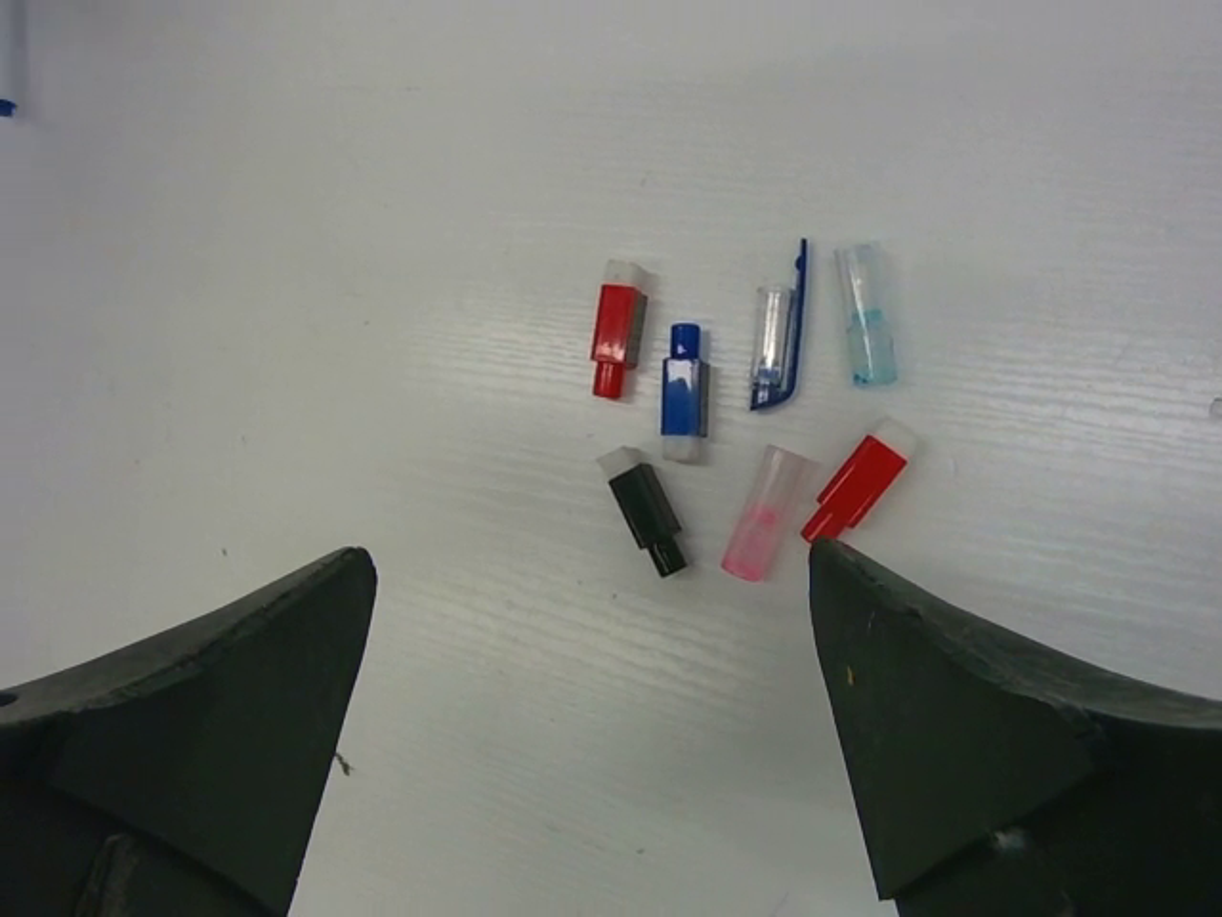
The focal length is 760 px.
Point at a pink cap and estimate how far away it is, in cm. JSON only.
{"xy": [783, 476], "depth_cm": 21.1}
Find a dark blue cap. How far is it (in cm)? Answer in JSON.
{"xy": [684, 335], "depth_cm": 21.9}
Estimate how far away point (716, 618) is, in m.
0.223
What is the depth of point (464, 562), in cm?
25.2
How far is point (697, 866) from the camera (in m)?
0.225
